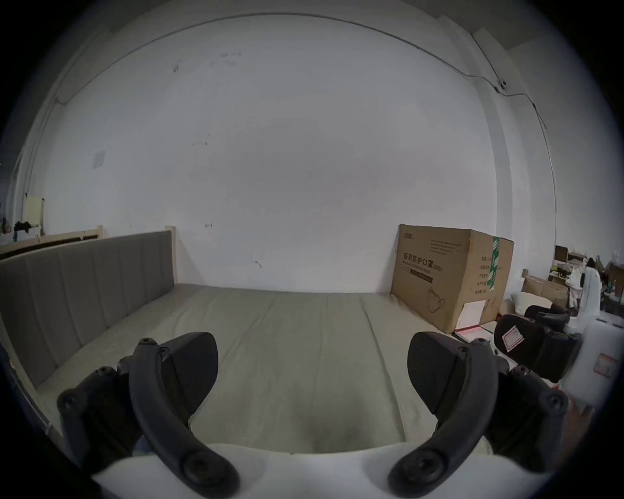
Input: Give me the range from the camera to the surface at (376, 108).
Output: Around 1039 mm.
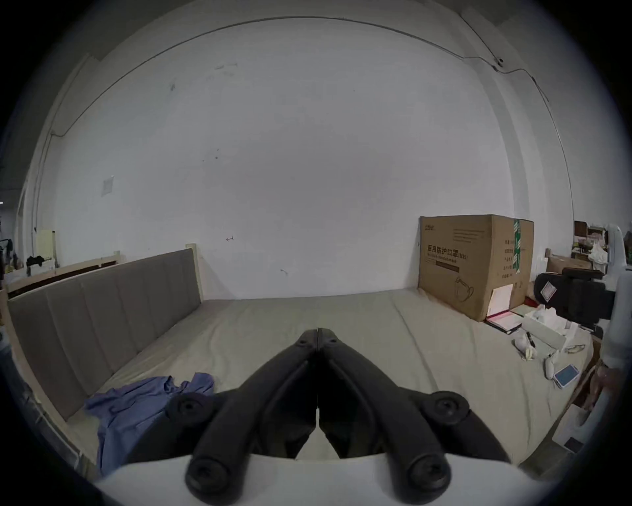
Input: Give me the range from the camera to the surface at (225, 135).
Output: Around 989 mm.
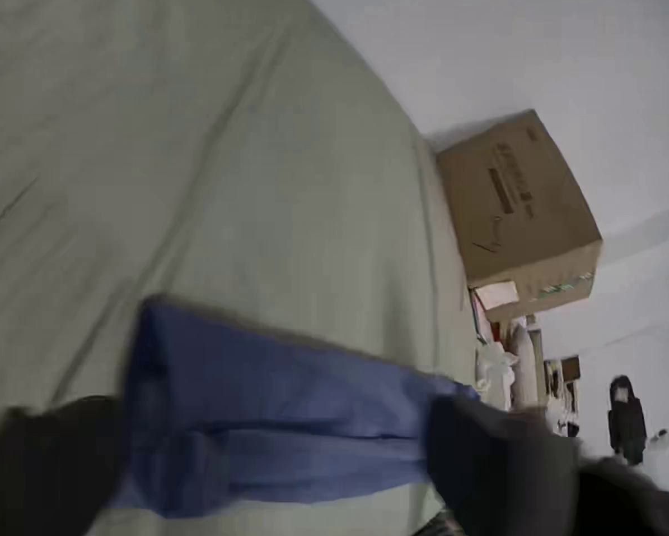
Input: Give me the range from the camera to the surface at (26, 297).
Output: Around 107 mm.
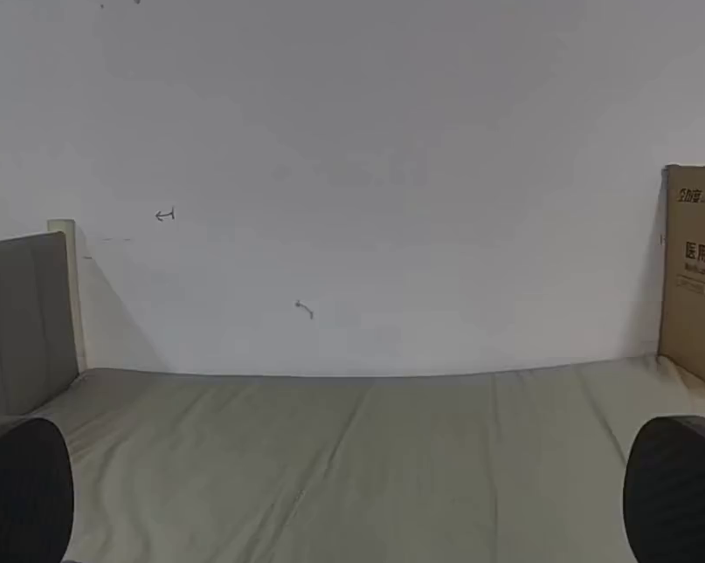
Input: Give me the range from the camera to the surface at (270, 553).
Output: Around 569 mm.
